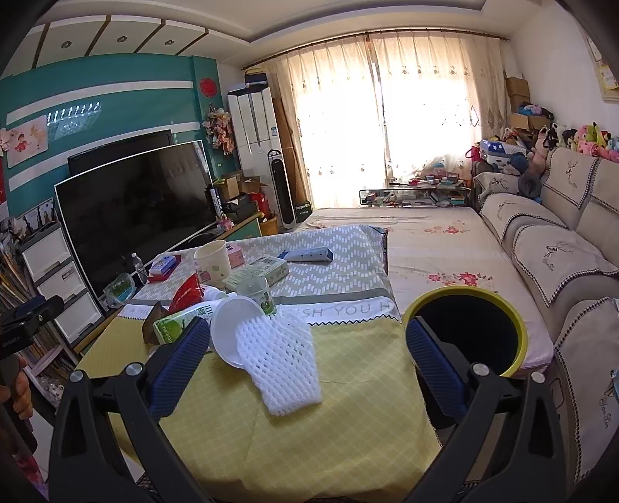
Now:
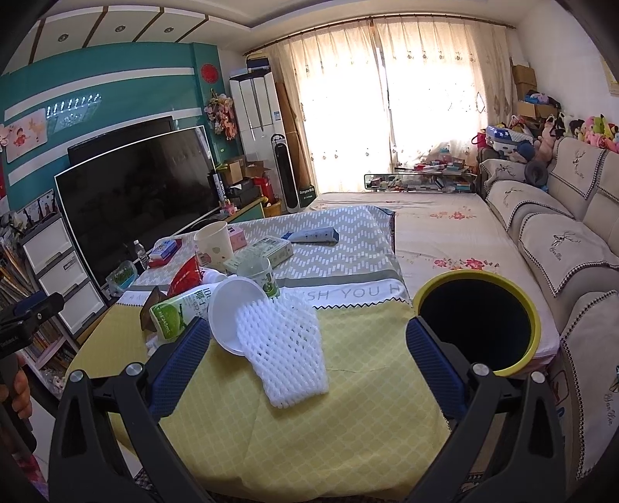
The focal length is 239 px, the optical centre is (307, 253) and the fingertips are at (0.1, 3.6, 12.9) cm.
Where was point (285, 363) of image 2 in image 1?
[282, 375]
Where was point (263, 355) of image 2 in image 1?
[262, 368]
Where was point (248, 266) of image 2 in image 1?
[247, 285]
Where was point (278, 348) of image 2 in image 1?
[275, 362]
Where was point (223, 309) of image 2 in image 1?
[224, 326]
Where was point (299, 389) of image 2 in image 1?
[295, 399]
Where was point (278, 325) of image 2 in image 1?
[275, 340]
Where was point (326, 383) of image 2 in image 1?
[319, 394]
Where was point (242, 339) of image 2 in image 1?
[242, 353]
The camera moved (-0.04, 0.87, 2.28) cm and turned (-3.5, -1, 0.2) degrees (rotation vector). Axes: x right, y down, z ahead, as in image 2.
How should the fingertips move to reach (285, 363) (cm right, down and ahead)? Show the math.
Match in image 1: (282, 375)
Lens distortion: too large to triangulate
Estimated depth ~ 22.7 cm
Right of the camera ~ -2.2 cm
Down from the camera ~ 11.3 cm
Offset = (right, down, depth) - fingertips = (-2.2, 11.3, 22.7) - (0.1, 3.6, 12.9) = (-2.3, 7.7, 9.8) cm
Between the fingers? no
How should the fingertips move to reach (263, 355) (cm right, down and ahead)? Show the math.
Match in image 1: (262, 368)
Lens distortion: small
Without the rotation = (262, 368) rotated by (3.5, 1, -0.2) degrees = (268, 350)
Parallax in x = 268 - 263 = 5 px, too small to triangulate
Estimated depth ~ 23.8 cm
Right of the camera ~ -4.7 cm
Down from the camera ~ 11.0 cm
Offset = (right, down, depth) - fingertips = (-4.7, 11.0, 23.8) - (0.1, 3.6, 12.9) = (-4.8, 7.4, 10.9) cm
Between the fingers? no
